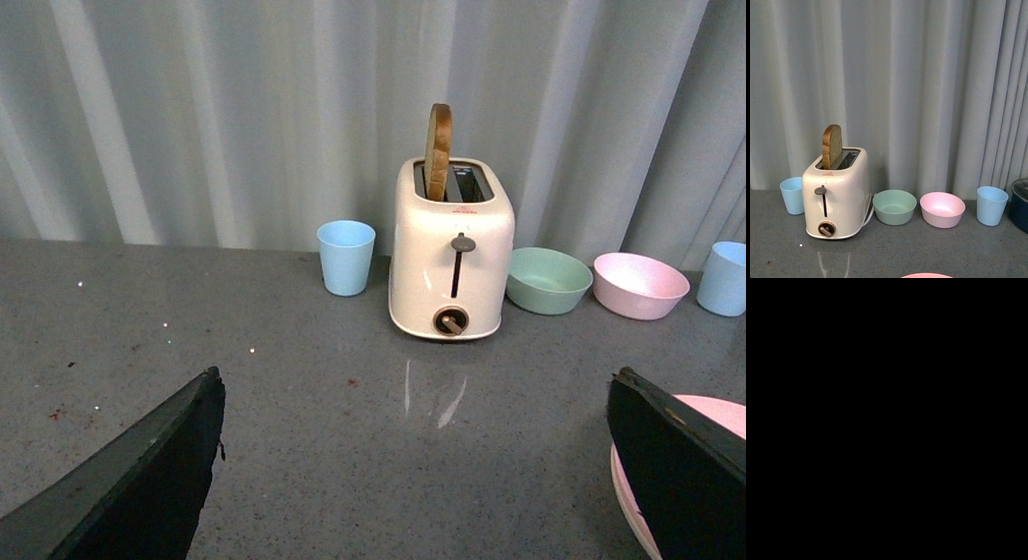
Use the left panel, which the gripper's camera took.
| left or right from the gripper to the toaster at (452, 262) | right |
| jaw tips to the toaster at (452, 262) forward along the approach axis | 36 cm |
